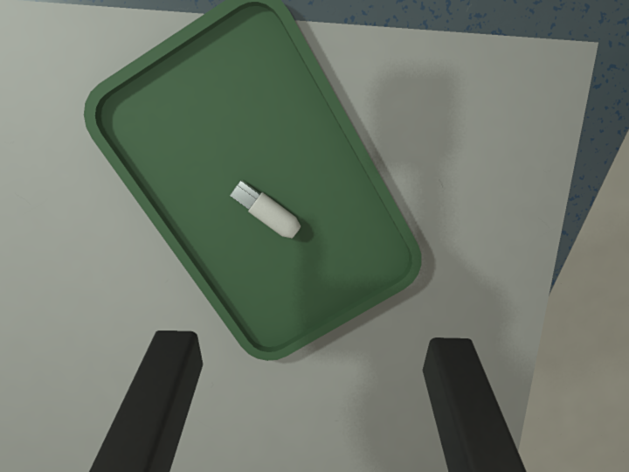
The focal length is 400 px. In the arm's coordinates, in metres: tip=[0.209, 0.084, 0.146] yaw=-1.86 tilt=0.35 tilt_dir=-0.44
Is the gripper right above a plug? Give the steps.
Plug: at (266, 210)
Where the gripper would land: (301, 217)
Offset right in the image ~ -0.023 m
Offset up in the image ~ 0.006 m
Image right, in the arm's axes = (cos(yaw), sin(yaw)) = (cos(-1.86), sin(-1.86)) = (-0.285, -0.958)
Image up, in the arm's axes = (-sin(yaw), cos(yaw)) = (0.958, -0.285)
Move = offset right * image right + offset up * image up = -0.023 * (-0.285, -0.958) + 0.006 * (0.958, -0.285) = (0.012, 0.020) m
New position = tip + move = (0.209, 0.084) + (0.012, 0.020) = (0.221, 0.104) m
Distance to move = sqrt(0.012**2 + 0.020**2) = 0.023 m
Lined up (within 0.02 m)? 0.023 >= 0.02, so no
